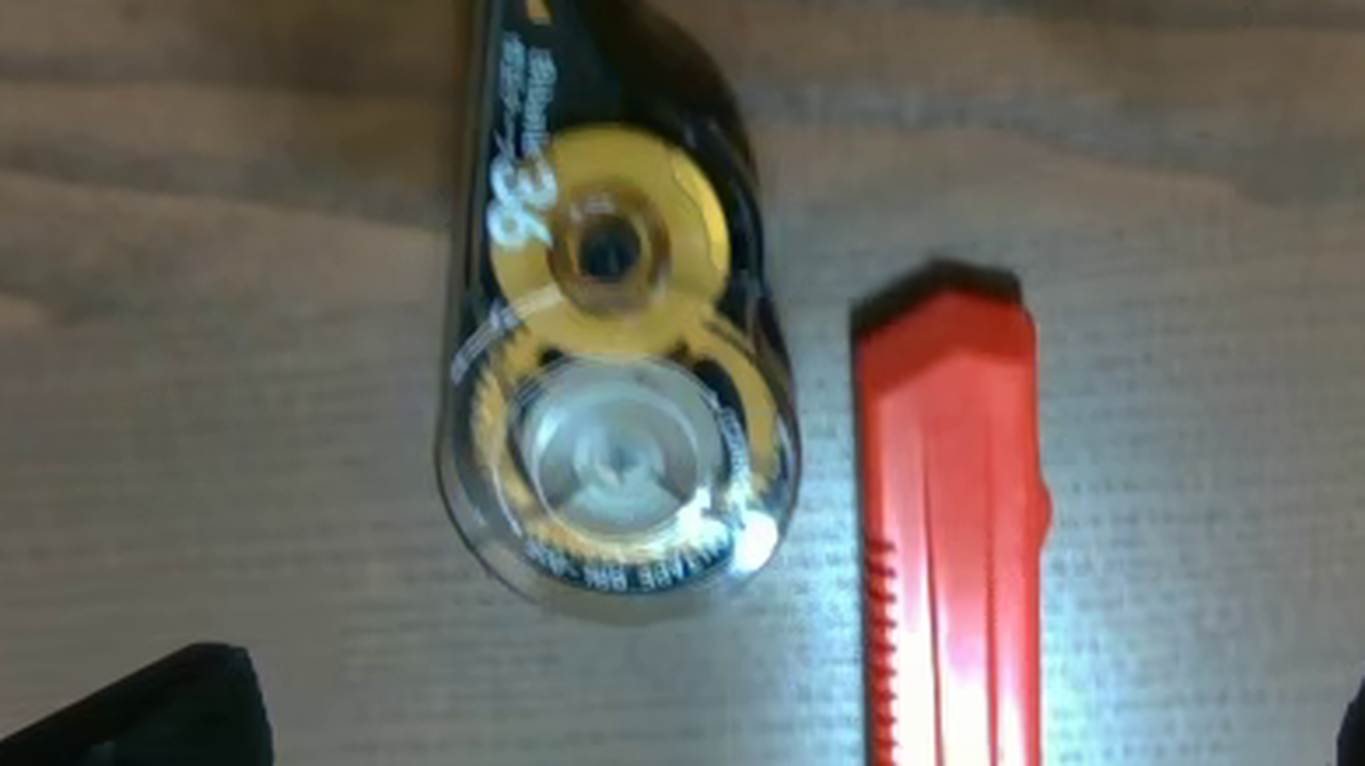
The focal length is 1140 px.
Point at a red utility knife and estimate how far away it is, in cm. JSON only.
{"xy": [946, 362], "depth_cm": 14.9}
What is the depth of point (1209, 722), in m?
0.180
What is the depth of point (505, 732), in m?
0.177
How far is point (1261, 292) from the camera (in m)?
0.156
